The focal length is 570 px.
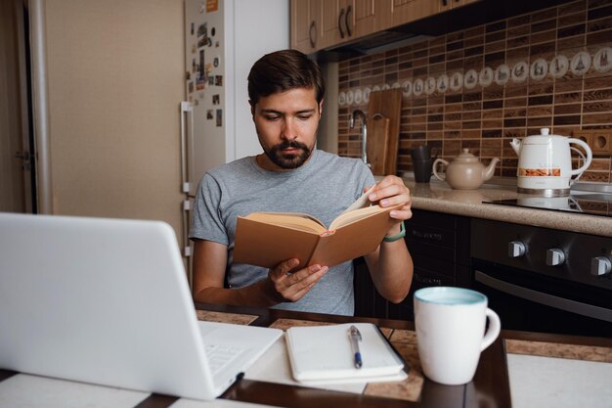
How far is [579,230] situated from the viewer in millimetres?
1417

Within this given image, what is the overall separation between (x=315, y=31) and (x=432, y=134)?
0.85 metres

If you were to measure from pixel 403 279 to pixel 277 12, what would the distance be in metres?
2.20

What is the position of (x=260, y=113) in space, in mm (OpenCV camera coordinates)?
(-113, -226, 1407)

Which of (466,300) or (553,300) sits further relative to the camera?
(553,300)

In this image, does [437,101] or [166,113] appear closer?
[437,101]

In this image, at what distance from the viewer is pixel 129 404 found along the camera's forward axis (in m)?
0.61

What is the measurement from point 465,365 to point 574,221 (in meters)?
0.93

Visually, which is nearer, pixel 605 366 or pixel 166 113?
pixel 605 366

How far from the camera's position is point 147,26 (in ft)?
11.7

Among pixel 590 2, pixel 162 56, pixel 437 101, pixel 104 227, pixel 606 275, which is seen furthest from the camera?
pixel 162 56

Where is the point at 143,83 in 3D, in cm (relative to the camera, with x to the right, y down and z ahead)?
(-104, -77, 361)

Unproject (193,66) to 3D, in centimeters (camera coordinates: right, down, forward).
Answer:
(-69, -84, 346)

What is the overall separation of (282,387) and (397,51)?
8.15ft

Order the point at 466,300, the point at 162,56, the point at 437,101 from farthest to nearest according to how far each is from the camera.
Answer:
the point at 162,56
the point at 437,101
the point at 466,300

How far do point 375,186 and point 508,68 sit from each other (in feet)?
4.94

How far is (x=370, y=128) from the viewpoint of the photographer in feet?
9.89

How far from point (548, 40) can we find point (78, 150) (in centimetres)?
269

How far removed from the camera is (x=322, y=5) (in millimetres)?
2887

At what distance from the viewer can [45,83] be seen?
3.35 m

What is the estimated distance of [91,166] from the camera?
352 cm

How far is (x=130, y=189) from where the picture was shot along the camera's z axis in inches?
143

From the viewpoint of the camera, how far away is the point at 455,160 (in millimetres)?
2215
